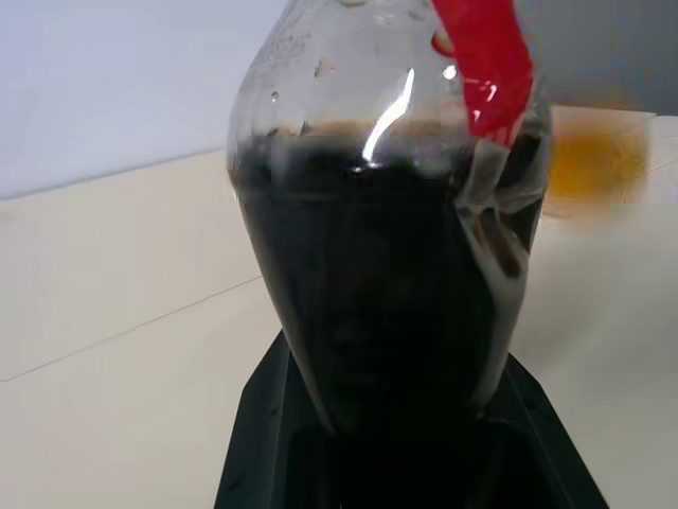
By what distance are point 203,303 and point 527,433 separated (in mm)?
238

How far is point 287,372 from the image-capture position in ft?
0.225

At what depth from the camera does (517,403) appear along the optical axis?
0.067 meters

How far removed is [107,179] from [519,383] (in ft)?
1.909

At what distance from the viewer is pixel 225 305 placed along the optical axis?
0.875ft

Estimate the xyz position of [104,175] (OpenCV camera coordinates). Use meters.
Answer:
(-0.316, -0.111, 0.565)

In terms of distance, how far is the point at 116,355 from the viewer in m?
0.233

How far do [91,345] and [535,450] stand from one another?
252 millimetres

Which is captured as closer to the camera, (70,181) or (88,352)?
(88,352)

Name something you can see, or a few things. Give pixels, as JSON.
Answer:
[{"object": "drink", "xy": [372, 319]}]

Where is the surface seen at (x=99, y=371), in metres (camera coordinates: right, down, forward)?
(-0.127, 0.061, 0.223)

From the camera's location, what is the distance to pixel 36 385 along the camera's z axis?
21.7 cm

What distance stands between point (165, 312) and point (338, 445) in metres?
0.231

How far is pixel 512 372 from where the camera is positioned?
74 mm

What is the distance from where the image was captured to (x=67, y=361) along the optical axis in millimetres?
232

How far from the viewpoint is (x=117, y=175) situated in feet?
1.819

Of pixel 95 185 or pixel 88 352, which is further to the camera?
pixel 95 185
